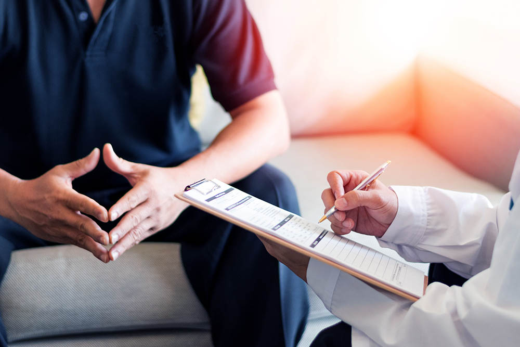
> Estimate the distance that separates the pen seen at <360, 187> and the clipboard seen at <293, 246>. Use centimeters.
14.8 centimeters
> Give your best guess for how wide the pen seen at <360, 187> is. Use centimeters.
0.8 centimeters
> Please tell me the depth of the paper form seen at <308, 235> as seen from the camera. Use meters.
0.780 meters
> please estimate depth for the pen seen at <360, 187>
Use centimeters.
85.3 centimeters
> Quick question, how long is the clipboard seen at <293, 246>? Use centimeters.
27.9 centimeters
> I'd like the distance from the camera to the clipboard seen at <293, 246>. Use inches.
29.5 inches
